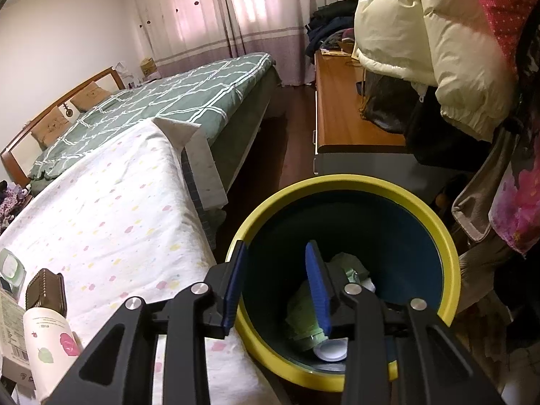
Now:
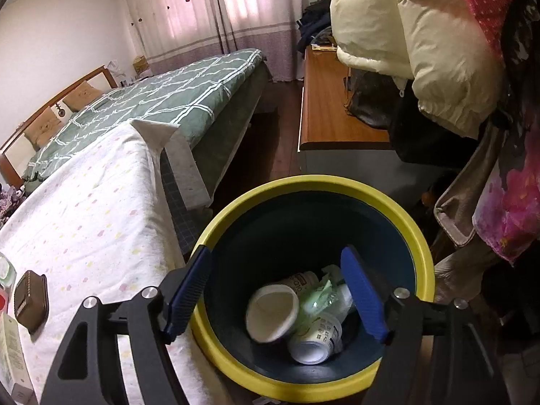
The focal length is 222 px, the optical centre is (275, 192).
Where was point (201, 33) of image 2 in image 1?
[210, 36]
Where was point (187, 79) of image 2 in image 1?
[197, 81]
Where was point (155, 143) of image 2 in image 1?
[176, 142]
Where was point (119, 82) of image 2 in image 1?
[126, 84]
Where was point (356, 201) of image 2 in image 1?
[384, 199]
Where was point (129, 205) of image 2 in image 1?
[161, 201]
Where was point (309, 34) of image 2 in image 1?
[318, 39]
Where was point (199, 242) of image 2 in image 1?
[236, 237]
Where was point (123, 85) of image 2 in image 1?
[130, 87]
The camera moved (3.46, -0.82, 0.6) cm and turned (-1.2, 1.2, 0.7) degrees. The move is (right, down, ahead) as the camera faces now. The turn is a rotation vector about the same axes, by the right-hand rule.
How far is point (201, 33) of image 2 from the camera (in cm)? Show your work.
Same point in image 1: (210, 36)
Lens distortion: too large to triangulate
Depth by eye ≈ 225.0 cm
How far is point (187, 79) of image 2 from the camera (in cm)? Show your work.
Same point in image 1: (197, 81)
Lens distortion: too large to triangulate
Depth by eye ≈ 138.8 cm
